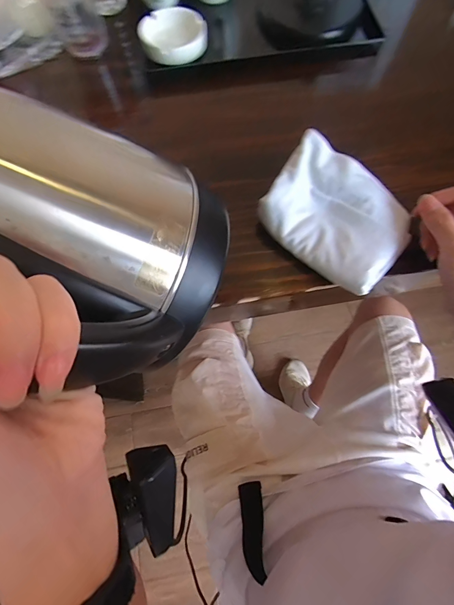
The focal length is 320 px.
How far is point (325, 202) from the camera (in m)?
0.31
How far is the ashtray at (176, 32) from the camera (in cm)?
43.4
